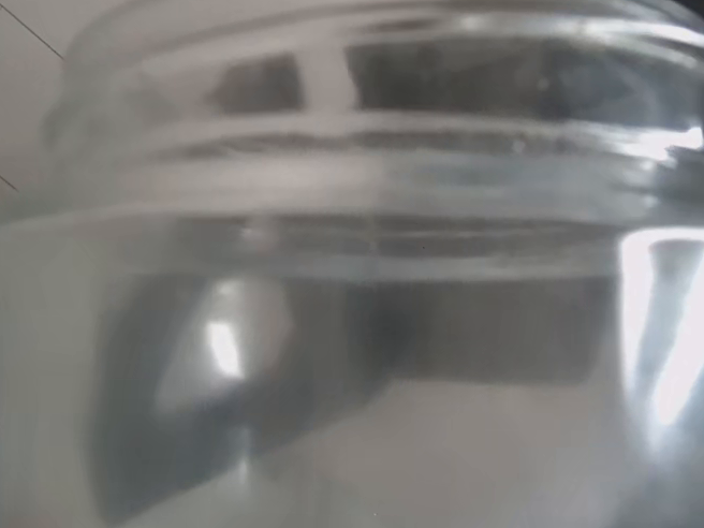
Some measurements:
the spot at [5, 98] z distance from camera - 26 in.
range to the spot at [17, 71] - 26 in.
the spot at [0, 167] distance from lens - 27 in.
the spot at [15, 9] distance from lens - 25 in.
